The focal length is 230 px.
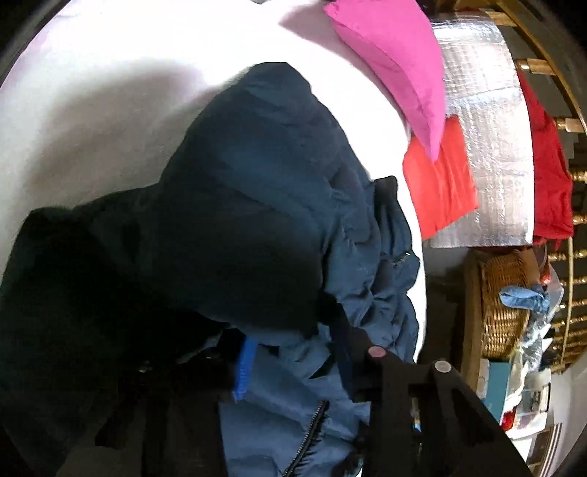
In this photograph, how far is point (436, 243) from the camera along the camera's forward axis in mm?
969

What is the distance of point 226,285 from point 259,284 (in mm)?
13

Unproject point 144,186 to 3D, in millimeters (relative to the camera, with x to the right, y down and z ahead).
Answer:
(-80, -29, 100)

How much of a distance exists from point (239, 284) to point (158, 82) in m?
0.132

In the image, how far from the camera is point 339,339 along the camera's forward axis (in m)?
0.091

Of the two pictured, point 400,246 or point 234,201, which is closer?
point 234,201

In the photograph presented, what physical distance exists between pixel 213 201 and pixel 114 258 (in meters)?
0.054

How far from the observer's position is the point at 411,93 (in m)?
0.291

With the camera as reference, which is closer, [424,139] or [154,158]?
[154,158]

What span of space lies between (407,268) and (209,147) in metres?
0.296

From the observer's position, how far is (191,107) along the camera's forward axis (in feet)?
0.381

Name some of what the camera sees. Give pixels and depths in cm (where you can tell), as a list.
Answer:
- white bed (109,109)
- wicker basket (503,312)
- navy padded jacket (264,191): 9.8 cm
- silver quilted panel (484,128)
- pink cushion (396,73): 26.0 cm

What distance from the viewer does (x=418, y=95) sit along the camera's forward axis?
11.21 inches

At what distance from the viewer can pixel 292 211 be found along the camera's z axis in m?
0.106

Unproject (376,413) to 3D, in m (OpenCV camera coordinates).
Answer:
(0.024, 0.050, 0.048)

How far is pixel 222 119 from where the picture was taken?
9.4 centimetres

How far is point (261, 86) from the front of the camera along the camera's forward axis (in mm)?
106

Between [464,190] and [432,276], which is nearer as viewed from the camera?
[464,190]
